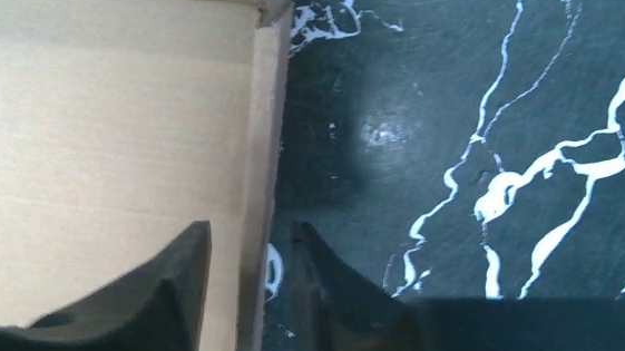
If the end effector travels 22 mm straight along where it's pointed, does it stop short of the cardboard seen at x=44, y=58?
yes

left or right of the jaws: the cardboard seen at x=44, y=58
left

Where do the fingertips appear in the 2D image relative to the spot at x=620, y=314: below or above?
above

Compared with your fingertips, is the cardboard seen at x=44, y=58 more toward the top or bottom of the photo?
top

